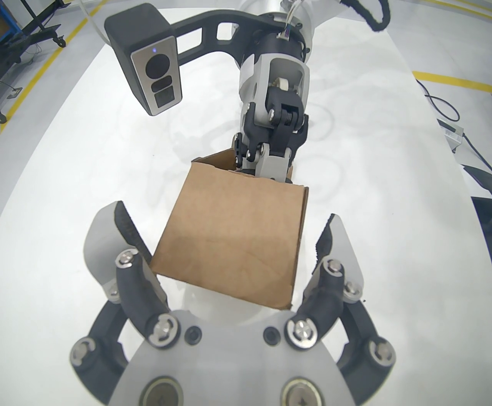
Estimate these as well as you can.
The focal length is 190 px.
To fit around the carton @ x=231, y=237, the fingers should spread 8.1 cm.
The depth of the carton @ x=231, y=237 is 10.9 cm.
